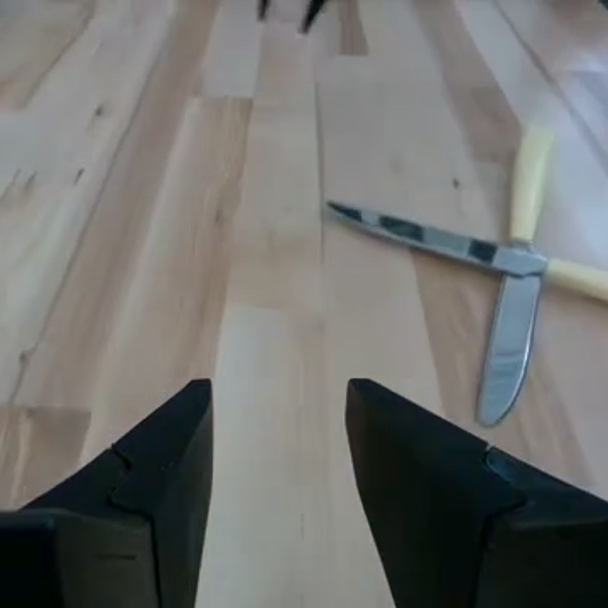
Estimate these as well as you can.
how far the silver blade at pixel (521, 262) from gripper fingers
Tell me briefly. Approximately 0.197 m.
